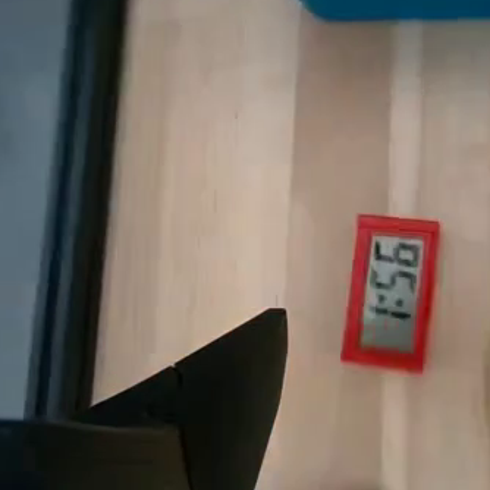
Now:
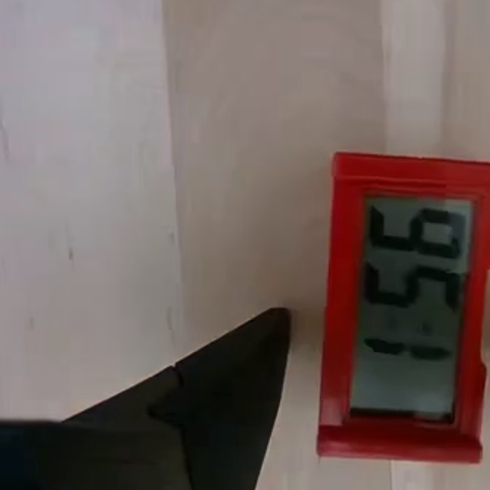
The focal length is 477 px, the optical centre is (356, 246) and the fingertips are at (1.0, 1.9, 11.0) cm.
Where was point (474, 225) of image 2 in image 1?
[424, 251]
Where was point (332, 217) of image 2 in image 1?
[355, 239]
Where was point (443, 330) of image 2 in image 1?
[408, 303]
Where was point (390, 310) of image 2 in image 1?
[381, 291]
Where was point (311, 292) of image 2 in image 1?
[343, 279]
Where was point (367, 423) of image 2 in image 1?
[367, 348]
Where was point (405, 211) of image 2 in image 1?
[391, 243]
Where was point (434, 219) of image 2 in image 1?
[405, 247]
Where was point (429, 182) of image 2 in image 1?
[402, 229]
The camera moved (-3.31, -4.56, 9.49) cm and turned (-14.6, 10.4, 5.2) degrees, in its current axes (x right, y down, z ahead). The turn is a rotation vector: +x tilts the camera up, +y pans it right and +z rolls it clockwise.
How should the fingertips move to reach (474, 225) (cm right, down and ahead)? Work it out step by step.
In image 1: (424, 251)
Lens distortion: small
Without the rotation = (424, 251) rotated by (14.6, -10.4, -5.2) degrees = (332, 125)
Shift in x = 332 - 474 = -142 px
Pixels from centre = 332 - 356 = -24 px
Depth = (focal length * move right - pixels from centre * move ahead) / shift = (477 * (-3.31) - (-24) * 9.49) / (-142) = (-1578.87 - (-227.76)) / (-142) = -1351.11 / (-142) = 9.5 cm
Right of the camera = (x - centre x) * depth / focal length = (474 - 356) * 9.5 / 477 = 2.4 cm
Down from the camera = (y - centre y) * depth / focal length = (225 - 246) * 9.5 / 477 = -0.4 cm
Offset = (right, down, depth) - fingertips = (2.4, -0.4, 9.5) - (1.0, 1.9, 11.0) = (1.4, -2.3, -1.5) cm
Would the fingertips close on that exact spot? no
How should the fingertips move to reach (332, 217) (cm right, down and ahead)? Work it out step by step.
In image 1: (355, 239)
Lens distortion: small
Without the rotation = (355, 239) rotated by (14.6, -10.4, -5.2) degrees = (259, 117)
Shift in y = 117 - 217 = -100 px
Pixels from centre = 117 - 246 = -129 px
Depth = (focal length * move down - pixels from centre * move ahead) / shift = (477 * (-4.56) - (-129) * 9.49) / (-100) = (-2175.12 - (-1224.21)) / (-100) = -950.91 / (-100) = 9.5 cm
Right of the camera = (x - centre x) * depth / focal length = (332 - 356) * 9.5 / 477 = -0.5 cm
Down from the camera = (y - centre y) * depth / focal length = (217 - 246) * 9.5 / 477 = -0.6 cm
Offset = (right, down, depth) - fingertips = (-0.5, -0.6, 9.5) - (1.0, 1.9, 11.0) = (-1.5, -2.5, -1.5) cm
Would the fingertips close on that exact spot? no
